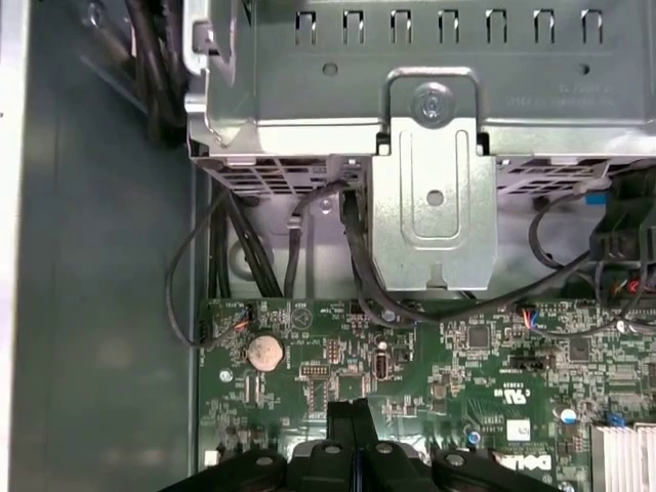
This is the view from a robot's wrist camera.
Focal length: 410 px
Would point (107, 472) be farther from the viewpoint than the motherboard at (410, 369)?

no

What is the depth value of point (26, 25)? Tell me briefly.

That's 10.9 cm.

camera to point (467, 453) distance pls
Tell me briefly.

About 10.7 cm from the camera.

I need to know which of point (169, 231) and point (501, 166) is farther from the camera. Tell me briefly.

Point (169, 231) is more distant.

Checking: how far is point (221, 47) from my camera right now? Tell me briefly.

I'd estimate 11.0 cm.

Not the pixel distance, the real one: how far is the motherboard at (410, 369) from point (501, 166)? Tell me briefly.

They're about 12.4 cm apart.

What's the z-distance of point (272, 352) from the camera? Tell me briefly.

Estimated at 23.0 cm.

